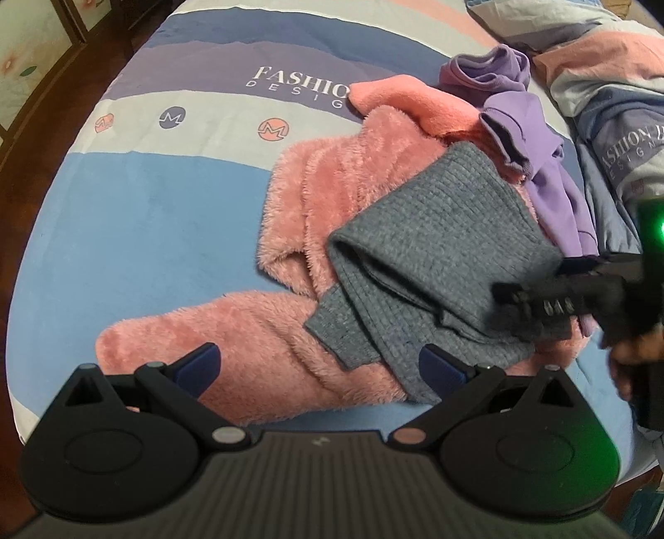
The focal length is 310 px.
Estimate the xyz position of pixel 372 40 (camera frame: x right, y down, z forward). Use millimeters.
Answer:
(88, -424, 435)

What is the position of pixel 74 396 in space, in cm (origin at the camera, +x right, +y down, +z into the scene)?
(-7.6, 3.7, 6.6)

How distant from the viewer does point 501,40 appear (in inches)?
20.83

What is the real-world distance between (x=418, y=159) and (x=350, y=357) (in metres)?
0.207

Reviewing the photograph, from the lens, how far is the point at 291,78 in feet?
1.274

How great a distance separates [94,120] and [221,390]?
0.462m

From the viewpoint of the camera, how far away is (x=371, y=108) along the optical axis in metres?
0.350

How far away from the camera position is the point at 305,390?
0.911ft

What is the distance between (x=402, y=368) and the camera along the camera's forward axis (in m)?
0.246

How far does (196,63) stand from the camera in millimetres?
389

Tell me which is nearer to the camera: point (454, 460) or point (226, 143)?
point (454, 460)

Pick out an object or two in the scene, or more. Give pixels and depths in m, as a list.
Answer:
- bed (137,232): 0.313 m
- pink fleece (233,332): 0.289 m

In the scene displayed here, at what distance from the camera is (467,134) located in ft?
0.966

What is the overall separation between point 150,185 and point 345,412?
1.133ft

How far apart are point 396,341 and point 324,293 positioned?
3.04 inches

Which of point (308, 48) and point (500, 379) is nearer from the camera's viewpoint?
point (500, 379)

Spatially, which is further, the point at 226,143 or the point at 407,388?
the point at 226,143

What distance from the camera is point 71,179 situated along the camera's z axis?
1.059 ft
